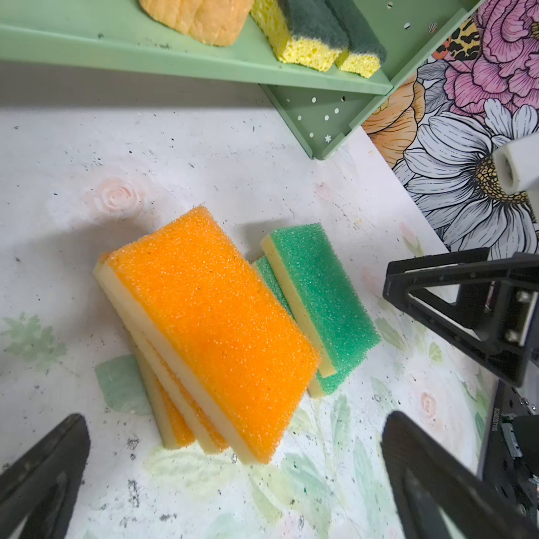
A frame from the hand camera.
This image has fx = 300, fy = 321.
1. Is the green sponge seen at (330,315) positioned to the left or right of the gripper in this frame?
Right, I think.
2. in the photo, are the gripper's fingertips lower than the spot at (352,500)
No.
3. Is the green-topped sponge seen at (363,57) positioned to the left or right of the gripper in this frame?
Right, I think.
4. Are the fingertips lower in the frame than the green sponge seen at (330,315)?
Yes.
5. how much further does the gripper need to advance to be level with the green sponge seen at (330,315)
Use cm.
13.7 cm in the pointing direction.
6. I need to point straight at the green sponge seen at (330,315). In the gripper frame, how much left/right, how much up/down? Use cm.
Shift 7.7 cm right and 5.9 cm down.
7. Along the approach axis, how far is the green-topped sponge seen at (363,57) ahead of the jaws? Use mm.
Roughly 238 mm.
